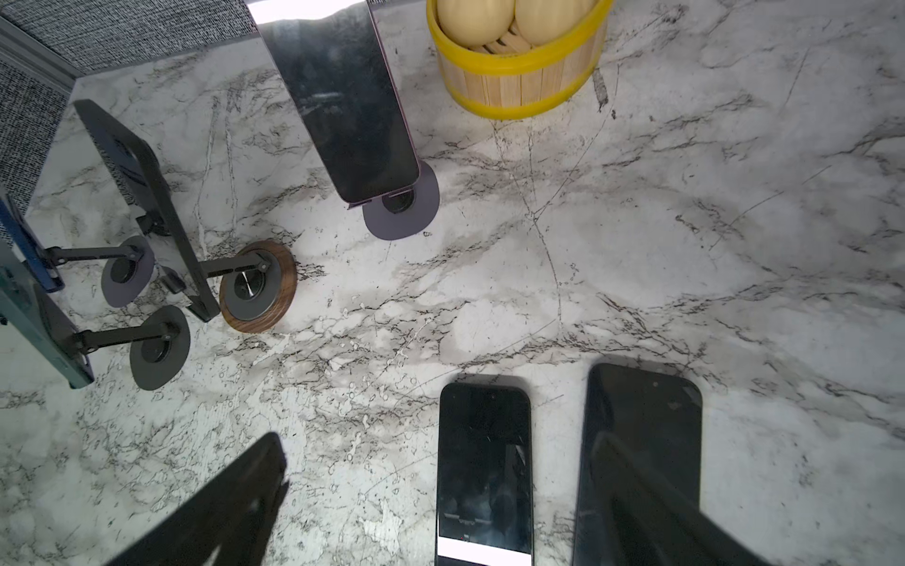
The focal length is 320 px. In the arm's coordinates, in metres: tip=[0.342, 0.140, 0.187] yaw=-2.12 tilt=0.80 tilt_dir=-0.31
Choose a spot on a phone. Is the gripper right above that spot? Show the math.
Phone: pixel (485, 510)
Spot straight below the gripper: (493, 411)
Gap right in the picture ≈ -0.010 m
Gap up in the picture ≈ -0.065 m
Picture right, in the arm's axes = (cos(yaw), sin(yaw)) = (cos(-2.12), sin(-2.12)) = (-0.522, -0.853)
Picture up, in the arm's axes = (-sin(yaw), cos(yaw)) = (0.853, -0.522)
Move = gap right * picture right + gap up * picture up = -0.010 * (-0.522, -0.853) + (-0.065) * (0.853, -0.522) = (-0.050, 0.042) m
Target = tip + move = (0.342, 0.140) + (-0.050, 0.042) = (0.292, 0.182) m
Length of the move = sqrt((-0.050)^2 + 0.042^2) = 0.065 m
Lined up (within 0.02 m)? 0.065 >= 0.02, so no
